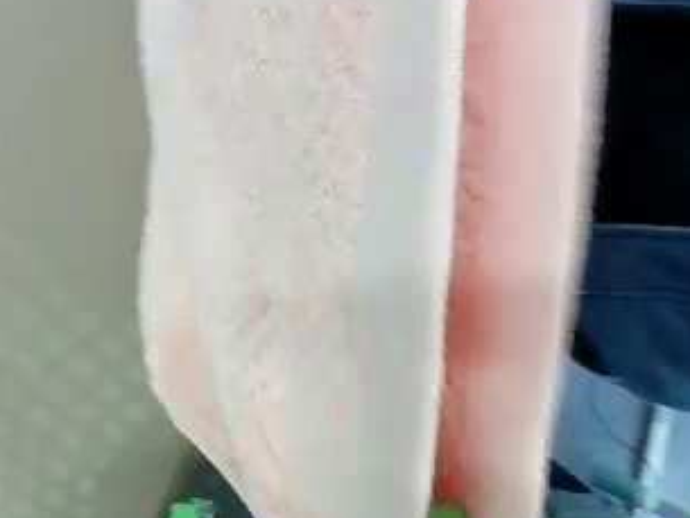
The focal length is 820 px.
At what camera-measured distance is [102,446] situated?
505mm

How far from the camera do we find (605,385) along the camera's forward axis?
1.965 m

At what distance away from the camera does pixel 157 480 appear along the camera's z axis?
0.524 metres

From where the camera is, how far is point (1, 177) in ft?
1.503

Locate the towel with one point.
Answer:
(308, 175)

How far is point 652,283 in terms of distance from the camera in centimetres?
51.2

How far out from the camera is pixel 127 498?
516mm

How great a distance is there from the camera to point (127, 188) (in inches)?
19.41

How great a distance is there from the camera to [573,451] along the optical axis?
1.947 m
